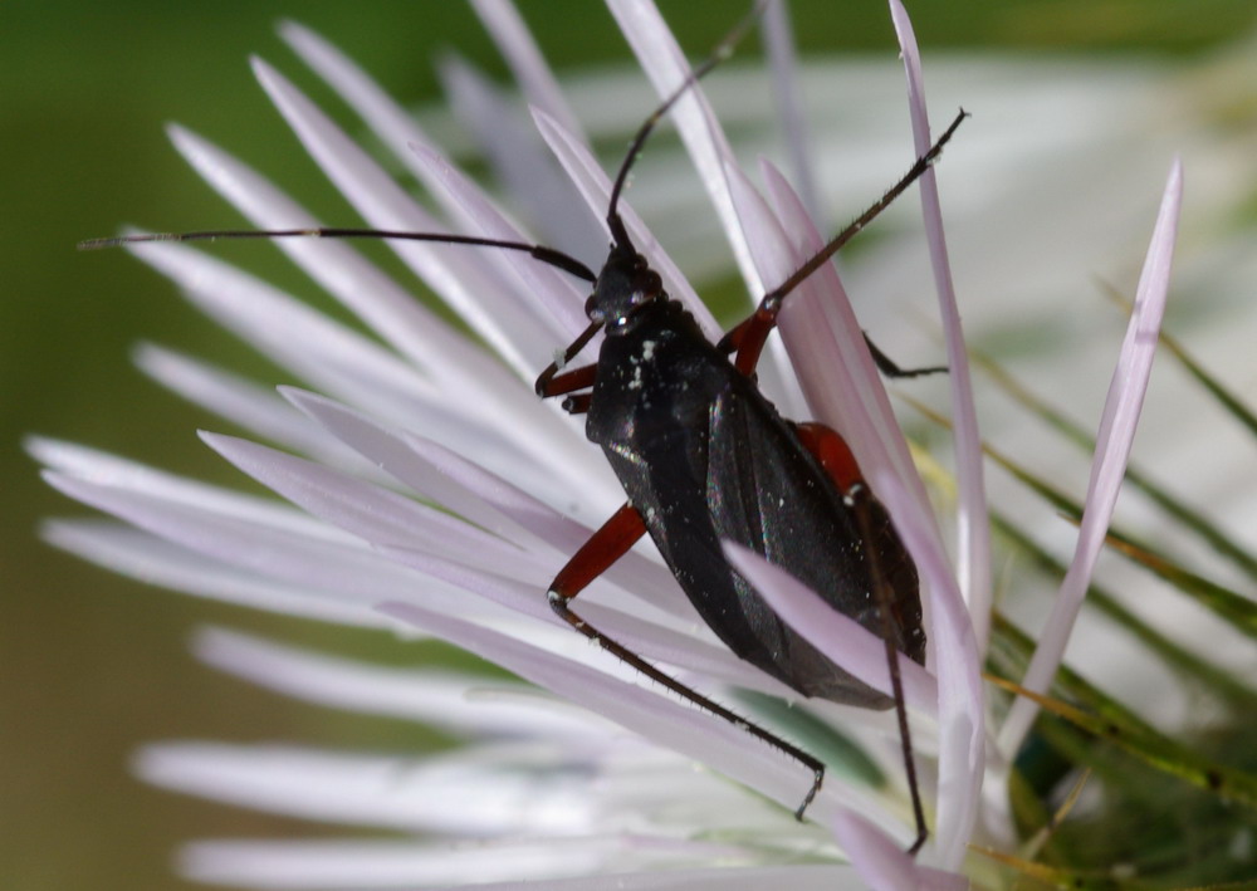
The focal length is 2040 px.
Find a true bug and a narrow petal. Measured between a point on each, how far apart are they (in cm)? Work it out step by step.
True bug: at (715, 468), depth ≈ 3.8 cm
Narrow petal: at (1105, 456), depth ≈ 3.4 cm
Gap across the image ≈ 0.6 cm
Depth gap = 3.8 - 3.4 = 0.4 cm
Total distance = √(gap across the image² + depth gap²) = √(0.6² + 0.4²) = 0.7 cm
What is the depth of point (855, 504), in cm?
3.6
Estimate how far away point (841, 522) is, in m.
0.037
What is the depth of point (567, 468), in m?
0.043
